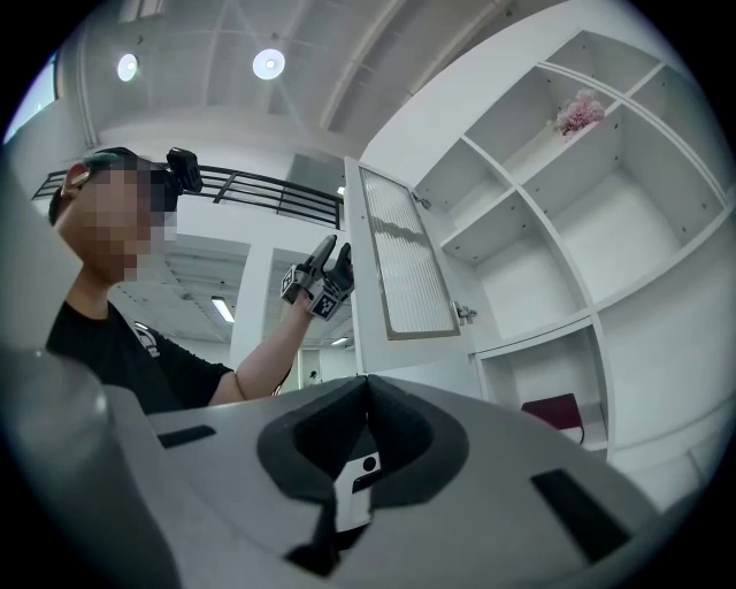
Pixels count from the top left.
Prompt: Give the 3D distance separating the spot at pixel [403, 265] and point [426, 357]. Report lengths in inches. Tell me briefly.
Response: Roughly 8.0 in.

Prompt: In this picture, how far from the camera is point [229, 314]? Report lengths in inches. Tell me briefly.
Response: Approximately 104.9 in.

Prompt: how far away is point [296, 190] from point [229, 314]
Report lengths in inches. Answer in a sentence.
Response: It comes to 96.0 in.

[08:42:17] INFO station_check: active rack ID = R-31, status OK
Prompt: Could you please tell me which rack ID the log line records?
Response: The log line records the rack ID as R-31.

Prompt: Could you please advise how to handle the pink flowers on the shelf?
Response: Lift them gently from the base so the blooms aren't crushed.

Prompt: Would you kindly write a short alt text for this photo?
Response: A person in a black T-shirt and gloves reaches toward a white cabinet with open shelves in a bright room.

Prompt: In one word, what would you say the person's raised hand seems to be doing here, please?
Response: Opening

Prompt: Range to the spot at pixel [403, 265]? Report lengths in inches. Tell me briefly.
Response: 15.2 in or so.

